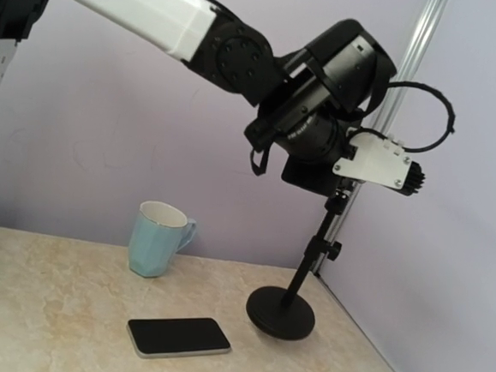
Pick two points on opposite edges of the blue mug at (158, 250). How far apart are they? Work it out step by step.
Actual span ≈ 12.5 cm
Endpoints: (150, 277), (172, 206)
Span in pixels = √((172 - 150)² + (277 - 206)²) = 74 px
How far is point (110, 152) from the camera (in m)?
0.748
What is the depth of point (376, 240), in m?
0.881
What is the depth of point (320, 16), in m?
0.768
